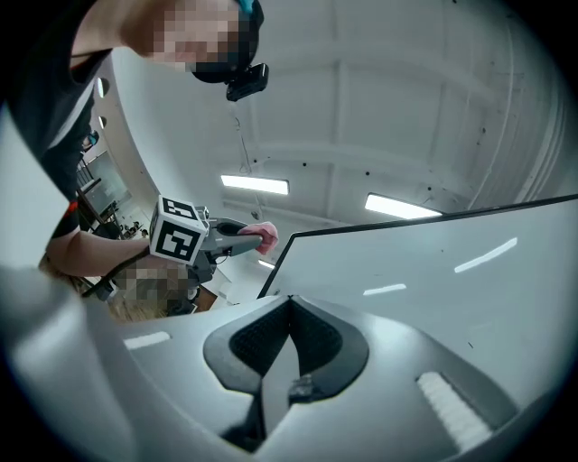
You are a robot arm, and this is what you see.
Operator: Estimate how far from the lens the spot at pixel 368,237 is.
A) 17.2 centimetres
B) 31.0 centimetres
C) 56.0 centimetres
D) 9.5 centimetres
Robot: B) 31.0 centimetres
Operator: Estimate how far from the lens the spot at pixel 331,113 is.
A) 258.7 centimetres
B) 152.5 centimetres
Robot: B) 152.5 centimetres
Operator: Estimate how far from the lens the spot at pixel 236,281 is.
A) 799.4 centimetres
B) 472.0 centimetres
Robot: B) 472.0 centimetres
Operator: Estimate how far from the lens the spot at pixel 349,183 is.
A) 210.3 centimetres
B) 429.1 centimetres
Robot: A) 210.3 centimetres
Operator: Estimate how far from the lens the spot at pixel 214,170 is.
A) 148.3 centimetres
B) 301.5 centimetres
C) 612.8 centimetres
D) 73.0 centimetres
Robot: B) 301.5 centimetres
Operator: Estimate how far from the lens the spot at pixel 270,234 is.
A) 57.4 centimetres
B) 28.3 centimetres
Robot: B) 28.3 centimetres
